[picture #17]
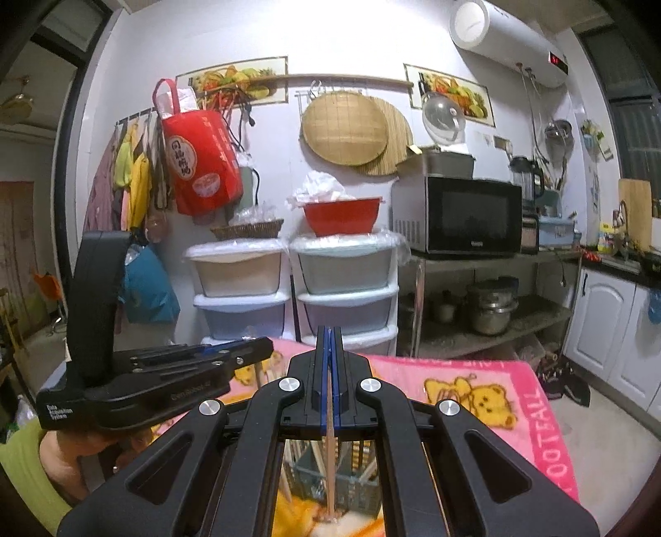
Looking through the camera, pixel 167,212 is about 96.9 cm away.
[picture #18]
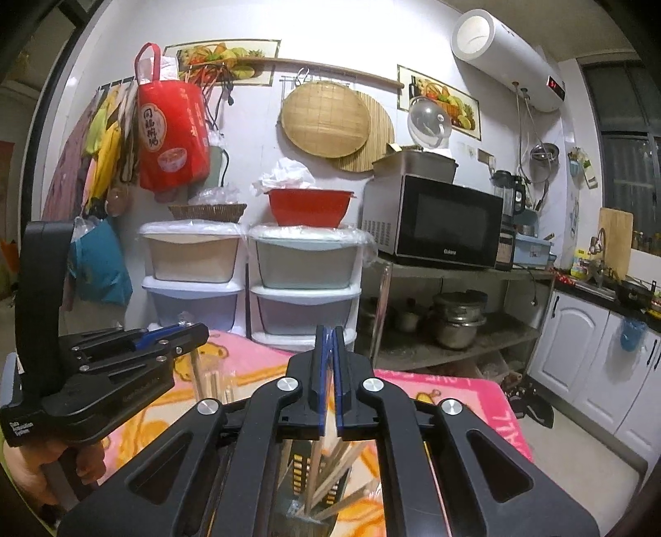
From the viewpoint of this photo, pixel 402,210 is 73.8 cm away.
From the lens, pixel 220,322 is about 74.7 cm away.
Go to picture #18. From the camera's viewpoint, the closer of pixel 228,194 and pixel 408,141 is pixel 228,194.
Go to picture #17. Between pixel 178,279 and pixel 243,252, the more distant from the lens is pixel 178,279.
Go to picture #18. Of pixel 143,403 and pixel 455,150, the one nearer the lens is pixel 143,403.
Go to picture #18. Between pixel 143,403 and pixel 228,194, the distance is 72.5 cm.
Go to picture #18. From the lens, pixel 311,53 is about 85.2 cm away.
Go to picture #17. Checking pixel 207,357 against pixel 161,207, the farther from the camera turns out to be pixel 161,207.
